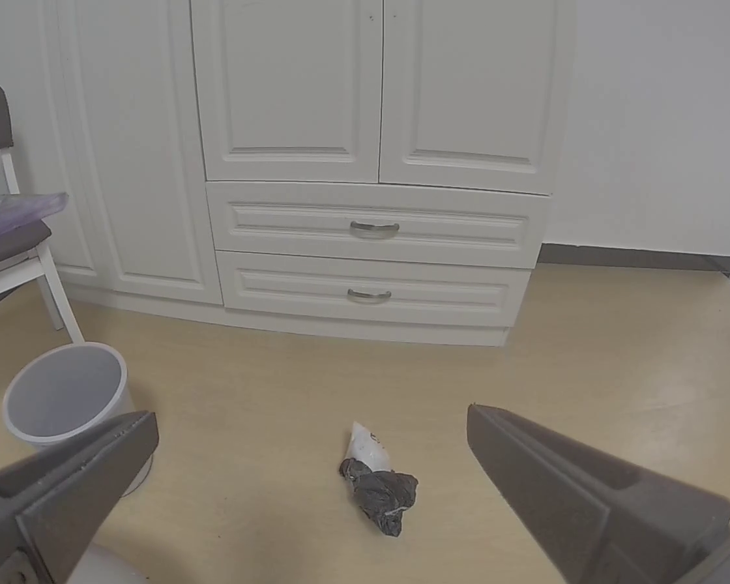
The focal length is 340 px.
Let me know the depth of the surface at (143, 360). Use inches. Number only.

31.1

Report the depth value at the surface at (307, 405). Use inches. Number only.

29.7

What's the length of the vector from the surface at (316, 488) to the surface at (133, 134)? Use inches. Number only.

34.4

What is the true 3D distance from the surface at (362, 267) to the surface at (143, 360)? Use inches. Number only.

25.1

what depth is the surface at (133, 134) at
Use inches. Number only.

24.6

